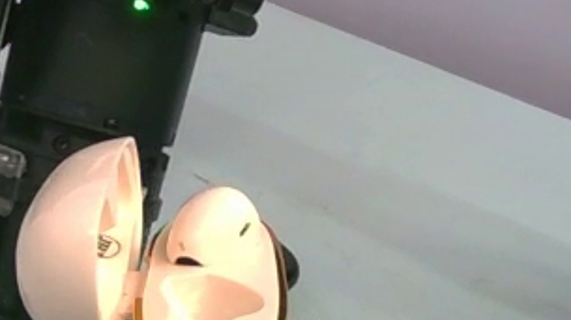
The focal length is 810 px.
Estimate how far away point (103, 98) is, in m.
0.23
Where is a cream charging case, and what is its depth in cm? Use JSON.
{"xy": [100, 281], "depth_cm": 10.9}
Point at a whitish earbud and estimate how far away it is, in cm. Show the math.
Position in the image: (216, 225)
Endpoints: (171, 227), (259, 227)
Size in the image = 259 − 171 = 88 px
Physical size ≈ 1.4 cm
Depth = focal length × physical size / size in the image = 810 × 1.4 / 88 = 12.9 cm
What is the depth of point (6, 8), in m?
0.22
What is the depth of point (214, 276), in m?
0.12
